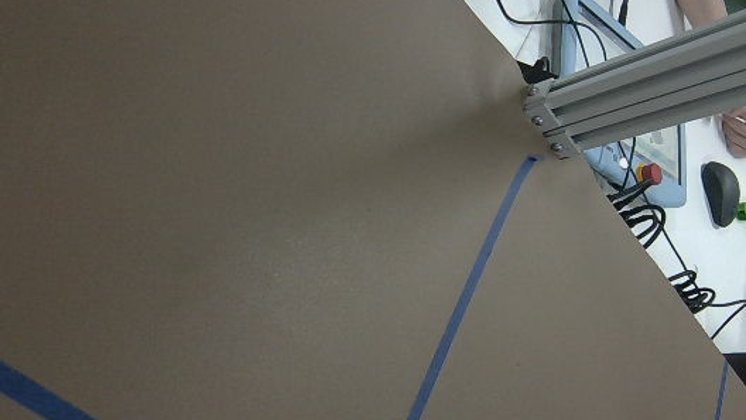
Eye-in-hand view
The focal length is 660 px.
Would nudging the camera rightward bring the mouse closer to the middle of the view? Format: JSON
Answer: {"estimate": "yes"}
If the photo were mistakenly rotated 180 degrees and then flipped left-to-right, which side of centre would the mouse be on, left or right? Format: JSON
Answer: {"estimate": "right"}
